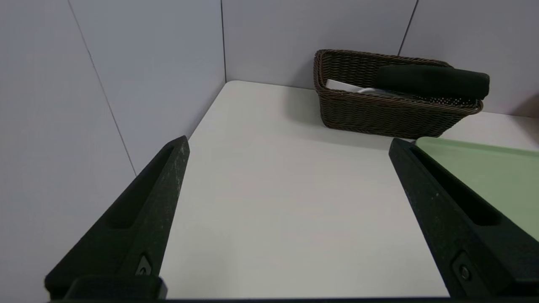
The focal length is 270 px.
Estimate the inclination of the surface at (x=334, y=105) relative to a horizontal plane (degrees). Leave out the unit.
62
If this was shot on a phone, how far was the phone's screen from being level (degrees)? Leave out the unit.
50
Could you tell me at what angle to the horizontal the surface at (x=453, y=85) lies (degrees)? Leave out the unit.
83
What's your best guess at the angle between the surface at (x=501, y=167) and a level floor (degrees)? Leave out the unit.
1
